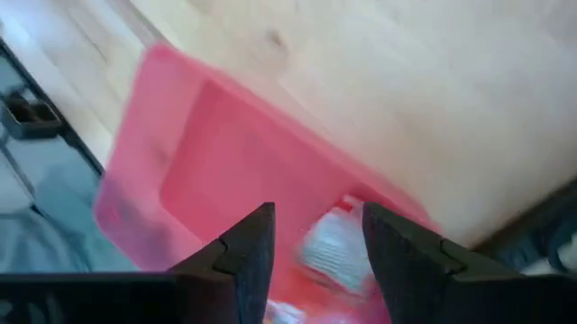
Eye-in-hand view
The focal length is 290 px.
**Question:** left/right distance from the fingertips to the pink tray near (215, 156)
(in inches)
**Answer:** 3 in left.

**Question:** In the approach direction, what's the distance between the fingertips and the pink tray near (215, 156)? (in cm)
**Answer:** Roughly 18 cm.

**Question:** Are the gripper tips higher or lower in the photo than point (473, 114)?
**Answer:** Lower.

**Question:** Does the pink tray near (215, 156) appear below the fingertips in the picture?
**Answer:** No.

